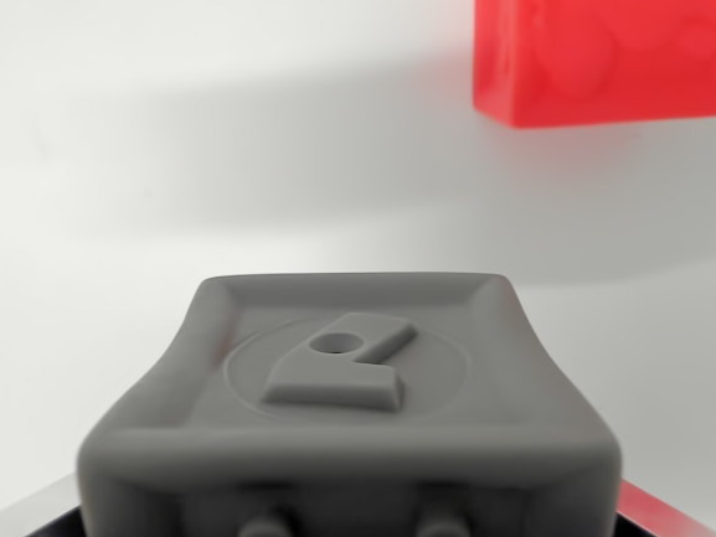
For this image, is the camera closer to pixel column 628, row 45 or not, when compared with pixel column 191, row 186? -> yes
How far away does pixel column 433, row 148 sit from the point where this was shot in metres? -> approx. 0.198 metres
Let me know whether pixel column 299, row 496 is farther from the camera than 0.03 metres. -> yes
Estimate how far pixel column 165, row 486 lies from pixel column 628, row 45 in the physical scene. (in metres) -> approx. 0.130 metres
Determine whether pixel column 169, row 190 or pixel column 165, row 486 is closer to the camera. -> pixel column 165, row 486
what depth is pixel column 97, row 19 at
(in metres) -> approx. 0.188 metres
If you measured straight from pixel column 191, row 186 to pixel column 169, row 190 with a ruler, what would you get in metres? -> approx. 0.007 metres
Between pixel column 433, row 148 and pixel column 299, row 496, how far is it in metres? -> approx. 0.147 metres
